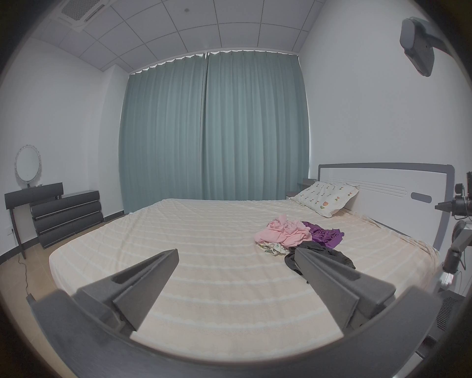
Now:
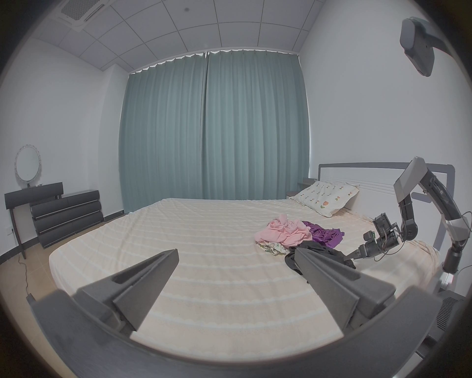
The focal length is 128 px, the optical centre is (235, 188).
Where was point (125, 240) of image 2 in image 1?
[125, 240]
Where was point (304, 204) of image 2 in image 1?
[304, 204]
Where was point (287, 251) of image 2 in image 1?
[287, 251]
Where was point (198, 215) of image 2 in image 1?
[198, 215]
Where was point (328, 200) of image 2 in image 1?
[328, 201]
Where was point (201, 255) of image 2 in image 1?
[201, 255]
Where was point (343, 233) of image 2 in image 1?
[343, 233]
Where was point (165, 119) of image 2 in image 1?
[165, 120]
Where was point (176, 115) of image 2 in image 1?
[176, 115]
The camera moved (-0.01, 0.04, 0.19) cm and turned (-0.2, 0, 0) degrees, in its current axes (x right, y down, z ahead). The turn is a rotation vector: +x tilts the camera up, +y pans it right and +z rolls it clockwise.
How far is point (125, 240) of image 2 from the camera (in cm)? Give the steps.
In image 1: (125, 240)
Lens distortion: too large to triangulate
Estimated depth ≈ 53.6 cm
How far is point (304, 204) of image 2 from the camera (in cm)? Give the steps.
In image 1: (304, 204)
Lens distortion: too large to triangulate
Estimated depth ≈ 121.5 cm
